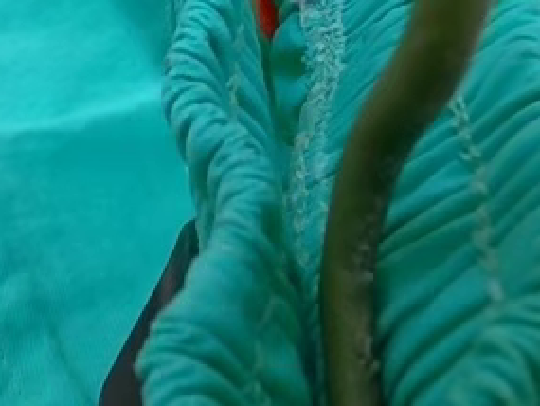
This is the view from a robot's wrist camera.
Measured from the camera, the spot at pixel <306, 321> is 2.6 inches away.
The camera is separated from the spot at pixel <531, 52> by 2.8 inches.
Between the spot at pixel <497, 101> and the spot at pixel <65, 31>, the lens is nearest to the spot at pixel <497, 101>.
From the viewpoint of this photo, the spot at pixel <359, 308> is 2.6 inches away.
